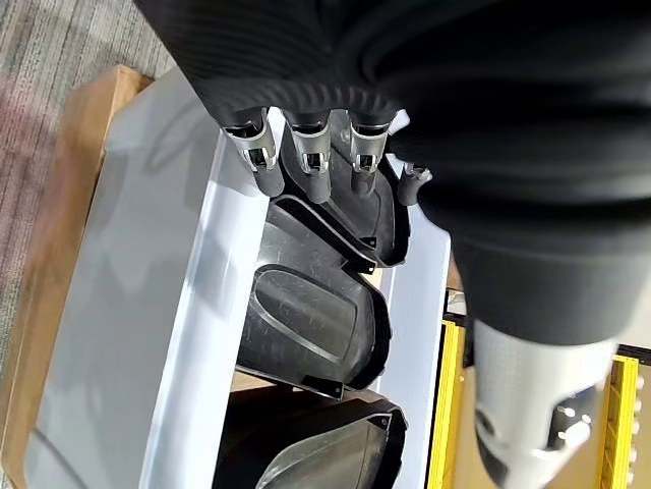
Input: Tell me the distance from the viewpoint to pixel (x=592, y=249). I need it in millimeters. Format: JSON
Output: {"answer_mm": 50}
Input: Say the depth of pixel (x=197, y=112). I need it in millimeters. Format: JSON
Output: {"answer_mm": 211}
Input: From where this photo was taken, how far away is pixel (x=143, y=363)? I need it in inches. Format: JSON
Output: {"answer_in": 7.2}
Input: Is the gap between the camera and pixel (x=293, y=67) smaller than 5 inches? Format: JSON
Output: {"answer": true}
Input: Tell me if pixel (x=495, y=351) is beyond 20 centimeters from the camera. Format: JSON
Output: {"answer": false}
